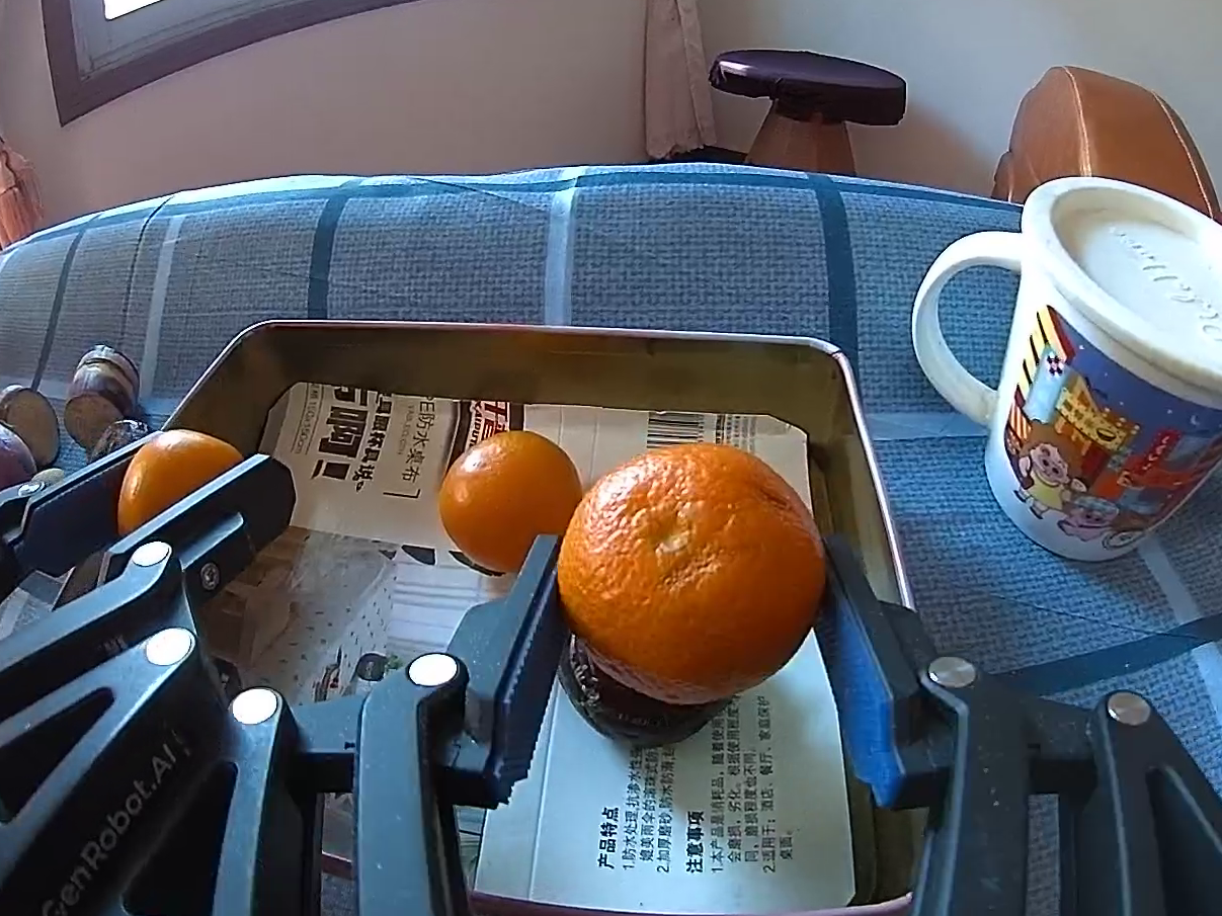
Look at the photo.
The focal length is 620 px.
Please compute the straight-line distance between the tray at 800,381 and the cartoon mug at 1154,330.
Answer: 10.6 centimeters
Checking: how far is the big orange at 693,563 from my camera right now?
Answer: 9.3 centimeters
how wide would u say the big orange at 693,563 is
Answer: 4.4 centimeters
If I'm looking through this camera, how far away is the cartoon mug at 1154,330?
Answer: 11.4 centimeters
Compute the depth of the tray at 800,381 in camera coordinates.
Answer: 18.9 centimeters
